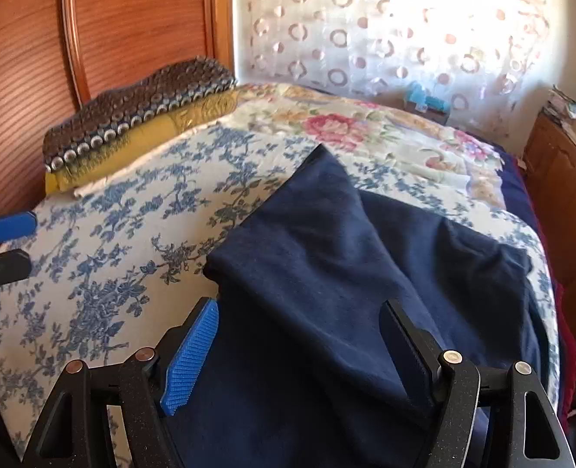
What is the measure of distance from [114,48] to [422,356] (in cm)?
107.0

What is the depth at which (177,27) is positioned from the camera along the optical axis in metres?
0.793

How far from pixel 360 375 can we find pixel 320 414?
3.9 cm

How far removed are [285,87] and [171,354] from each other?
4.709 feet

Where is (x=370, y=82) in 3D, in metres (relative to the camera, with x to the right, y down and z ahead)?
(0.586, -1.103, 1.649)

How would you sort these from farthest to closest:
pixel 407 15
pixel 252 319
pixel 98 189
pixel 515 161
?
pixel 407 15
pixel 515 161
pixel 98 189
pixel 252 319

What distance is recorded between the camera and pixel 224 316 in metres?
0.166

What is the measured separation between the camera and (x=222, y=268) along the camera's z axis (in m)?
0.161

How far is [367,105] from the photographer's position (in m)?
1.140

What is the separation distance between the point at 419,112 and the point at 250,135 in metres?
1.549

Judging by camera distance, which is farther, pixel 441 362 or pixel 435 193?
pixel 435 193

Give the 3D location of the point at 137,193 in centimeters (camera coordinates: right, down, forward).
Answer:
(-18.5, -4.9, 28.7)

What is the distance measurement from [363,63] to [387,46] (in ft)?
0.755

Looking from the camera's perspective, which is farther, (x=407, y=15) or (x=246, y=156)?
(x=407, y=15)

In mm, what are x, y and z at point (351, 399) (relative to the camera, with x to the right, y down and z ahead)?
(31, 82, 111)

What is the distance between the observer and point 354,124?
102.8cm

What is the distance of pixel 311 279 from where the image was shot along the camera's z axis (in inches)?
6.24

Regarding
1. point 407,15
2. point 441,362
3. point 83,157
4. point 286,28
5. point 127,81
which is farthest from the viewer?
point 286,28

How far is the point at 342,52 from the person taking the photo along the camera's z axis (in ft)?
5.145

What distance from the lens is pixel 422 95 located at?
1.474m

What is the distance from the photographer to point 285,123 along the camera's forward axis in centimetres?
101.0

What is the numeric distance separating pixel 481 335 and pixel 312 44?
6.801 ft

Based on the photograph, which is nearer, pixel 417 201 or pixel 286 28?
pixel 417 201
